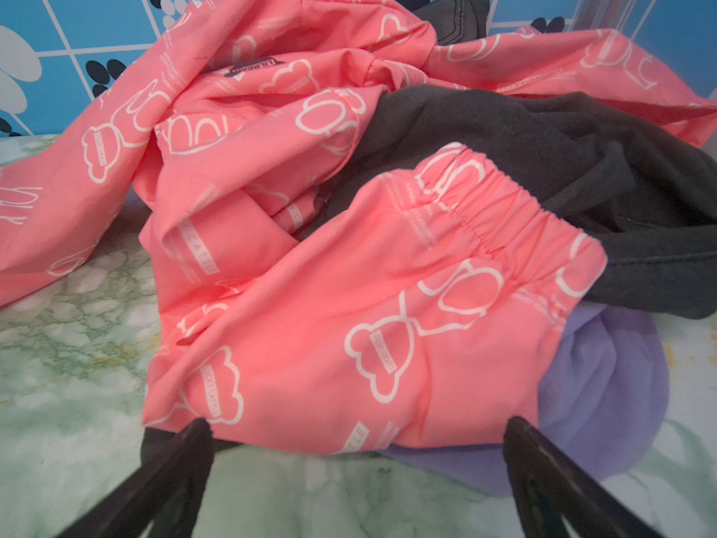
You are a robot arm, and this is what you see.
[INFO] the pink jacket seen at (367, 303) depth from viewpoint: 120 mm
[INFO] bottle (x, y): no bottle in view
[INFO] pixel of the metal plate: not found
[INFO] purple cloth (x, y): (600, 396)
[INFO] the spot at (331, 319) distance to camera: 120 mm
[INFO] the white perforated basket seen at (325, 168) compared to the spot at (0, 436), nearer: not in view
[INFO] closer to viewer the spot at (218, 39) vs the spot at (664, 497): the spot at (664, 497)
